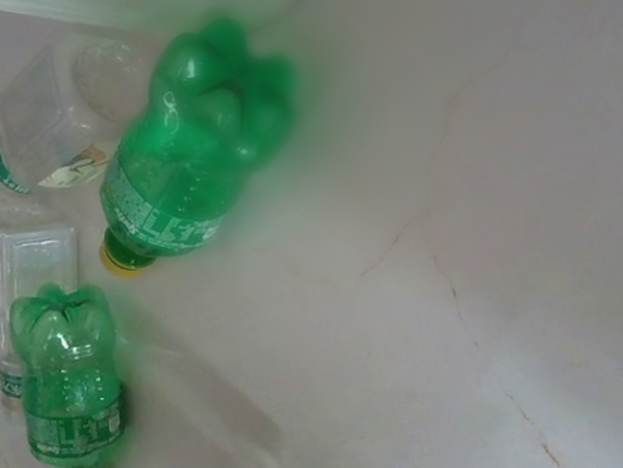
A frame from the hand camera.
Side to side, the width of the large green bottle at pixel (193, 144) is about 5.5 centimetres.
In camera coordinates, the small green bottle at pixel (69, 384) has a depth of 35.2 centimetres.
